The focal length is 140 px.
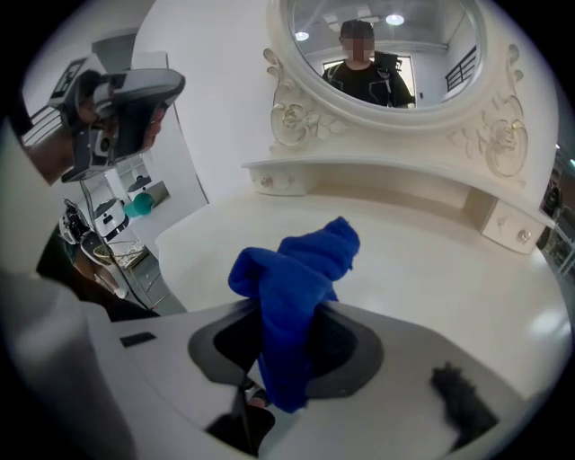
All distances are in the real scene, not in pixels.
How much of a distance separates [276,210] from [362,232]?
0.172 meters

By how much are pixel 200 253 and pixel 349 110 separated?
410 mm

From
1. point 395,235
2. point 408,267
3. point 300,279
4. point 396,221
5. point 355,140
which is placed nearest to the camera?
point 300,279

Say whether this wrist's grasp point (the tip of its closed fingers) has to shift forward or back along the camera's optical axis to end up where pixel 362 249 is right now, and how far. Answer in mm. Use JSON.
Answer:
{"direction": "forward", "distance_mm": 55}

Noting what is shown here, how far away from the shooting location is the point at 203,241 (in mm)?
237

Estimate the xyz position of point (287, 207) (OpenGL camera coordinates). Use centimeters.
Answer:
(-0.2, 5.0, -28.3)

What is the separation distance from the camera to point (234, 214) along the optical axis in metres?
0.305

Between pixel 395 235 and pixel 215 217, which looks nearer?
pixel 395 235

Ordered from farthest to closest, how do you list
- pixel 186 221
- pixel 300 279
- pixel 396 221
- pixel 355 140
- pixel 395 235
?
pixel 186 221
pixel 355 140
pixel 396 221
pixel 395 235
pixel 300 279

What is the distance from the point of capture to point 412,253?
0.137 m

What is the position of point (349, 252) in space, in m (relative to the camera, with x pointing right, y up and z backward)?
(0.049, -0.017, -0.102)

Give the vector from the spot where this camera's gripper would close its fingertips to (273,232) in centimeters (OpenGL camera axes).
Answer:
(-1.8, 5.2, -11.6)

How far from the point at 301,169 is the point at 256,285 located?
256mm

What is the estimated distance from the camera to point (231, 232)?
9.64 inches

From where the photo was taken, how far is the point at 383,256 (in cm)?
14.6

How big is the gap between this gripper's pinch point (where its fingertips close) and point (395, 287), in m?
0.117

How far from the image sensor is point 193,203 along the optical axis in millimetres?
943

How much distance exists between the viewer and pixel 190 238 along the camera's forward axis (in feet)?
0.833

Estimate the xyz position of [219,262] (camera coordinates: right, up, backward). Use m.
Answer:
(-0.102, -0.046, -0.184)

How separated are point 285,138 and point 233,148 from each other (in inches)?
13.04

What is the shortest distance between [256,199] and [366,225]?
0.905 feet

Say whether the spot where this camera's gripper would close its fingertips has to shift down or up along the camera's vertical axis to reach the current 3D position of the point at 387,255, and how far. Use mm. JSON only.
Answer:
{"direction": "up", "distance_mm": 23}

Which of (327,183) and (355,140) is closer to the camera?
(355,140)

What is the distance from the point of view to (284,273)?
8.8 cm

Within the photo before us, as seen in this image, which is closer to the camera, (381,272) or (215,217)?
(381,272)

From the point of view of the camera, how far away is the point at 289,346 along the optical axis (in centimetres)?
7.5

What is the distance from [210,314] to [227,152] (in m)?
0.718
